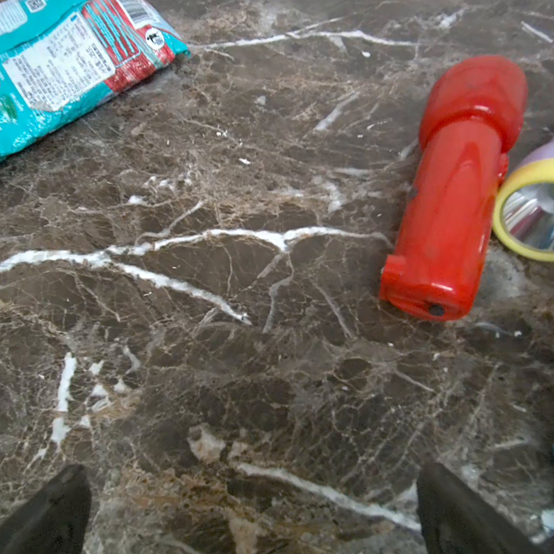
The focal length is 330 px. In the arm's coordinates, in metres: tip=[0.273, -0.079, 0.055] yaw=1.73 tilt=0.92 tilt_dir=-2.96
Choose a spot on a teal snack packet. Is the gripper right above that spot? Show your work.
Teal snack packet: at (39, 59)
Spot straight below the gripper: (257, 478)
Error right in the image ≈ -0.137 m
Error up in the image ≈ 0.229 m
Image right, in the arm's axes = (cos(yaw), sin(yaw)) = (cos(1.73), sin(1.73)) = (-0.159, 0.987)
Image up, in the arm's axes = (-sin(yaw), cos(yaw)) = (-0.987, -0.159)
Move = error right × image right + error up × image up = -0.137 × (-0.159, 0.987) + 0.229 × (-0.987, -0.159) = (-0.204, -0.172) m
Goal = tip + move = (0.273, -0.079) + (-0.204, -0.172) = (0.069, -0.251) m
Length of the move = √((-0.204)² + (-0.172)²) = 0.267 m
Lined up (within 0.02 m)? 0.267 ≥ 0.02, so no
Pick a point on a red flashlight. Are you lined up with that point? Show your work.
Red flashlight: at (472, 119)
Spot straight below the gripper: (257, 478)
Error right in the image ≈ 0.105 m
Error up in the image ≈ 0.142 m
Image right, in the arm's axes = (cos(yaw), sin(yaw)) = (cos(1.73), sin(1.73)) = (-0.159, 0.987)
Image up, in the arm's axes = (-sin(yaw), cos(yaw)) = (-0.987, -0.159)
Move = error right × image right + error up × image up = 0.105 × (-0.159, 0.987) + 0.142 × (-0.987, -0.159) = (-0.157, 0.081) m
Goal = tip + move = (0.273, -0.079) + (-0.157, 0.081) = (0.116, 0.002) m
Length of the move = √((-0.157)² + 0.081²) = 0.177 m
Lined up (within 0.02 m)? 0.177 ≥ 0.02, so no
